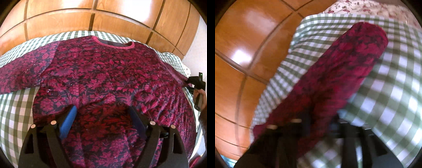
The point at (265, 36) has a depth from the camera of 282 millimeters.
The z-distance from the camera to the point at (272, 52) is 347 millimeters.
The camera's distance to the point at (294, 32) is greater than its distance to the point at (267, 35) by 77 millimeters.
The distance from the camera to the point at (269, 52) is 336 millimeters.
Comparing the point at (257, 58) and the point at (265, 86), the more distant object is the point at (265, 86).
